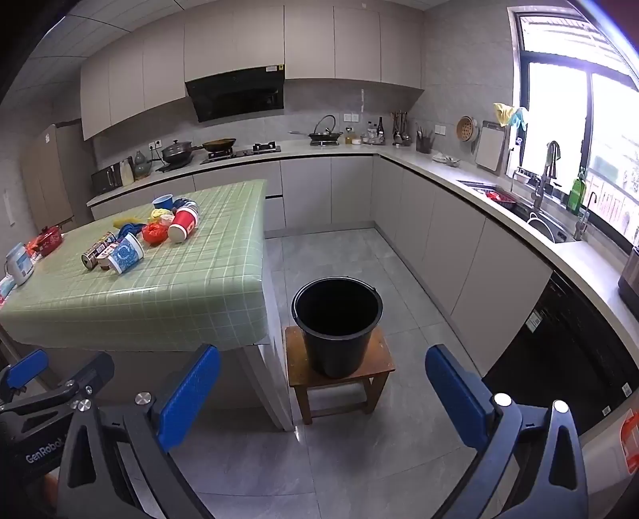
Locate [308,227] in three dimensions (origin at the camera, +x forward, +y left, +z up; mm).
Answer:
(2330, 133, 463)

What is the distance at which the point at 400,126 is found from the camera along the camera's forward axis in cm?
218.9

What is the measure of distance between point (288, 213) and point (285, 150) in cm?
59.2

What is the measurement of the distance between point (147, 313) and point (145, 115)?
266.8cm

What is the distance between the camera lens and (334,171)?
6.640ft

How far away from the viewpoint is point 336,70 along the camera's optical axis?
1.60 m

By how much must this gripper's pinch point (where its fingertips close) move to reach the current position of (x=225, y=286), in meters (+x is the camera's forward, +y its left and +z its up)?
(0.286, 0.174, 0.017)

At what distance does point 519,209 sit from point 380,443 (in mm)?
1493

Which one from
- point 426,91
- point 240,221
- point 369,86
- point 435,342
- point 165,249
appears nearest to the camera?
point 165,249

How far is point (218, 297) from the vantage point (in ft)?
1.35

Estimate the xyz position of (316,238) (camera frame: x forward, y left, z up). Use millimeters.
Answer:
(2315, 48, 354)

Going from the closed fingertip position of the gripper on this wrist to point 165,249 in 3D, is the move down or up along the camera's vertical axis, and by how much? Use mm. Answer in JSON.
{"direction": "up", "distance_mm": 102}

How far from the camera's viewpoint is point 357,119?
2221 millimetres

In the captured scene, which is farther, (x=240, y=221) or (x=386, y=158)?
(x=386, y=158)

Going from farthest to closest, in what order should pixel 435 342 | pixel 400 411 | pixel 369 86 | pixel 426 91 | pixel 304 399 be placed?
pixel 369 86 > pixel 426 91 > pixel 435 342 > pixel 400 411 > pixel 304 399

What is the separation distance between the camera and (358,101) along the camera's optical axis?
2.10 meters

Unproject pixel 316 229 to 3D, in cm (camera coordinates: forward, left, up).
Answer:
(235.6, 5.7, 44.8)

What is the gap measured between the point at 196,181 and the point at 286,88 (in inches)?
50.34

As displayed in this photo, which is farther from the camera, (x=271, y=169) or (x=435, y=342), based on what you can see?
(x=271, y=169)

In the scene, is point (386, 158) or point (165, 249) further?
point (386, 158)

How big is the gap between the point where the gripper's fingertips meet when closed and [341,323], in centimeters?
69.3

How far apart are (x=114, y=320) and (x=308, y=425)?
927mm

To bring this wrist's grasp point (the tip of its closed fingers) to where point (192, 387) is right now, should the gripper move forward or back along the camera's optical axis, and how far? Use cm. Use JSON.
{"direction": "back", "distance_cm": 4.4}

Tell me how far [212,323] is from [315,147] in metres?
2.06

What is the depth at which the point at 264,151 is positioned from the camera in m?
1.94

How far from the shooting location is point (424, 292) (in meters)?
1.68

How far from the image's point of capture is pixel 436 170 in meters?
1.36
